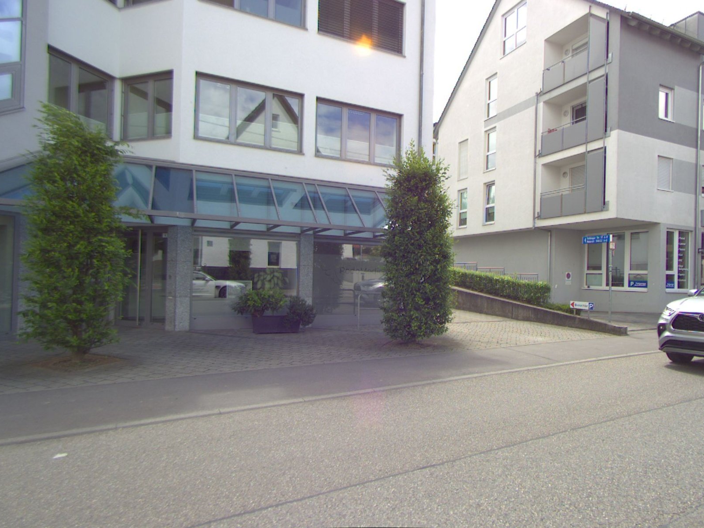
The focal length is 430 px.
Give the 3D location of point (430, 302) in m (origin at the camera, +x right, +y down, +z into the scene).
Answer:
(1.72, 0.81, 9.38)

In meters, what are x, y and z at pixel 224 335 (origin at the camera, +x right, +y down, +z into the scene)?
(-2.77, 1.49, 9.63)

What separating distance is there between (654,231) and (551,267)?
451 cm

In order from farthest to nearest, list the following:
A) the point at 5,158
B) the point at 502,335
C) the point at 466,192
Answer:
the point at 466,192
the point at 502,335
the point at 5,158

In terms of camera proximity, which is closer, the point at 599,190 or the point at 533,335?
the point at 533,335

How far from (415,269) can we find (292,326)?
135 inches

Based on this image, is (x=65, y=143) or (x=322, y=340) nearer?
(x=65, y=143)

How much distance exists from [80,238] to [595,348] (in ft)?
31.4

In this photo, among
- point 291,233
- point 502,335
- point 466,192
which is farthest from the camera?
point 466,192

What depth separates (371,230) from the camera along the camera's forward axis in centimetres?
1243

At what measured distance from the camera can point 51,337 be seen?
6.73 m

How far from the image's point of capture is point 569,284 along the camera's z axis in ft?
68.5

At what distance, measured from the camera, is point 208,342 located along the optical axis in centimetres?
853

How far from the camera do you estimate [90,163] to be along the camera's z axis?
22.5 ft

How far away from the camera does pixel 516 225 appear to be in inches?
846

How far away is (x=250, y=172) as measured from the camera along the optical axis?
11.1 meters

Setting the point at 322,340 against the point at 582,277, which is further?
the point at 582,277

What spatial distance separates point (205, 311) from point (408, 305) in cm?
519

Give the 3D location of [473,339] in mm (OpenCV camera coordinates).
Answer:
(2751, 1633, 9625)

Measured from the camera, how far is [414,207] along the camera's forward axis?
9084 mm

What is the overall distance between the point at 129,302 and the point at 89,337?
6187 millimetres

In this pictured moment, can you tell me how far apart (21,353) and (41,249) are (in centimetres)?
193

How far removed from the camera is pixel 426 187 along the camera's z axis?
9.16 m
